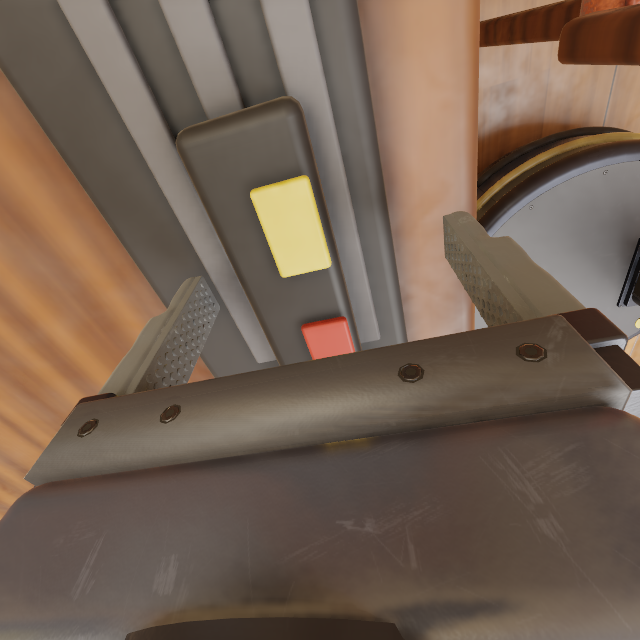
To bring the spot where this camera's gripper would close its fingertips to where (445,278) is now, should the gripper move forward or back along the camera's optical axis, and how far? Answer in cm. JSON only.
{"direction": "forward", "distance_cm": 4.8}

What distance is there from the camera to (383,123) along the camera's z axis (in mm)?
152

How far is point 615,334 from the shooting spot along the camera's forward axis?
0.226 ft

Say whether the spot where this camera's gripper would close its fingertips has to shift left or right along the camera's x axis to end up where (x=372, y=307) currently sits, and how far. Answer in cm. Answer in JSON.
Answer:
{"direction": "right", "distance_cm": 3.0}

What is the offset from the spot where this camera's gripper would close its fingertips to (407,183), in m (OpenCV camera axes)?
(0.044, -0.044, 0.014)

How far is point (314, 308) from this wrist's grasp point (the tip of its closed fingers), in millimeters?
23

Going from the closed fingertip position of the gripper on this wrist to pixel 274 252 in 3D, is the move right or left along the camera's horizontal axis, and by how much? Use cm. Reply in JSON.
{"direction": "left", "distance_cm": 2.0}

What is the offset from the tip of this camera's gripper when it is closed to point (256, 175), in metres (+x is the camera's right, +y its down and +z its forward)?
(-0.025, -0.030, -0.027)

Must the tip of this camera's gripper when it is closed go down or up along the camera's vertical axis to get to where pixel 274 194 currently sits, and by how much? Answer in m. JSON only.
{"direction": "up", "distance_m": 0.023}

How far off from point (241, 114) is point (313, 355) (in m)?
0.114

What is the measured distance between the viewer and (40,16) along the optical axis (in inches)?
4.60

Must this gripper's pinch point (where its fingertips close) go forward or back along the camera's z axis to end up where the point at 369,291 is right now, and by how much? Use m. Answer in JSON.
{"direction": "forward", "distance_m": 0.028}

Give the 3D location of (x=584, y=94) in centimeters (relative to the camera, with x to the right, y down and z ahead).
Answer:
(60.4, -51.5, 75.4)

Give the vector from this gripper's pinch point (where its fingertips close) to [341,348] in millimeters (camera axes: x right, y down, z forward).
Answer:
(11, 40, 22)

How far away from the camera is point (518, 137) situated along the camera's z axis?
80.8 cm

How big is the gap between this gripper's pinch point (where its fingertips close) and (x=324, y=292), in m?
0.014

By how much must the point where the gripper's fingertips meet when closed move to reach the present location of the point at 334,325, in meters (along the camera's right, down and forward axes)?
(0.007, 0.028, 0.013)

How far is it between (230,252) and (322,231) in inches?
1.70

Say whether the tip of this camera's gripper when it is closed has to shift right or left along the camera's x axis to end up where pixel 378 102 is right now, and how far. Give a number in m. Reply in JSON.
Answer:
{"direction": "right", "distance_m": 0.026}

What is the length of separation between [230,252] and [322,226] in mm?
43
